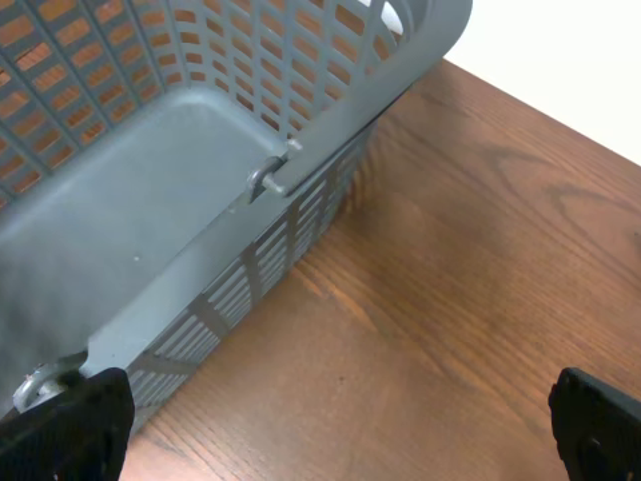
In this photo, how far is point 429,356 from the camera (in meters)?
0.414

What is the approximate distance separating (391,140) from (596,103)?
24.3cm

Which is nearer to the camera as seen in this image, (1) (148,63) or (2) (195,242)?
(2) (195,242)

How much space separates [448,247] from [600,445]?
1.302 ft

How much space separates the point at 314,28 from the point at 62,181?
0.282 metres

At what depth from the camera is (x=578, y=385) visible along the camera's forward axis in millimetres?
80

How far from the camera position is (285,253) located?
320 mm

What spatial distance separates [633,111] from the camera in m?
0.470

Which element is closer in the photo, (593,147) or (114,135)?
(114,135)

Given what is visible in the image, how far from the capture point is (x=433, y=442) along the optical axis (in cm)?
38.5

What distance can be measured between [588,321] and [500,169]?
0.626ft

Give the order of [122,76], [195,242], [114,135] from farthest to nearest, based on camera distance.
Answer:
[114,135], [122,76], [195,242]

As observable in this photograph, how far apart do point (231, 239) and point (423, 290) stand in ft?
1.055

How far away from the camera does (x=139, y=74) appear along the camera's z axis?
0.435 m

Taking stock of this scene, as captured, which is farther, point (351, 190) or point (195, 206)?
point (351, 190)

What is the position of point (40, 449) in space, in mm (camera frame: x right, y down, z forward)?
(-47, 35, 74)

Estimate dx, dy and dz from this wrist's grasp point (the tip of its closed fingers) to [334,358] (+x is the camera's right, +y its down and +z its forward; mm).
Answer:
(10, 78, 315)

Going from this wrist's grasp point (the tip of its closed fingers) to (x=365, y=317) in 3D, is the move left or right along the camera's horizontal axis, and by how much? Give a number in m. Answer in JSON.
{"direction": "right", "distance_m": 0.041}

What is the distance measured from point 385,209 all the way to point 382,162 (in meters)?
0.059

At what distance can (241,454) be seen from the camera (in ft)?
1.235

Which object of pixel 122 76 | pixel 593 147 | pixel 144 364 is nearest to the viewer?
pixel 144 364

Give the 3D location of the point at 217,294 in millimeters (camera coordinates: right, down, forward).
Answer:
(-55, 29, 236)

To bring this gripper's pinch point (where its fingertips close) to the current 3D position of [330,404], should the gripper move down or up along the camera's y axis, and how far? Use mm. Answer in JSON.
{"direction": "down", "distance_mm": 115}

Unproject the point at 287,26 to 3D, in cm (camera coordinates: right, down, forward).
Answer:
(-2.5, -16.6, 33.6)

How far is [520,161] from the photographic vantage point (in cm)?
50.3

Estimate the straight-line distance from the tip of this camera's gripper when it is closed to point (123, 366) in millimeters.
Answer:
77

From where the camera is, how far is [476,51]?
0.528 metres
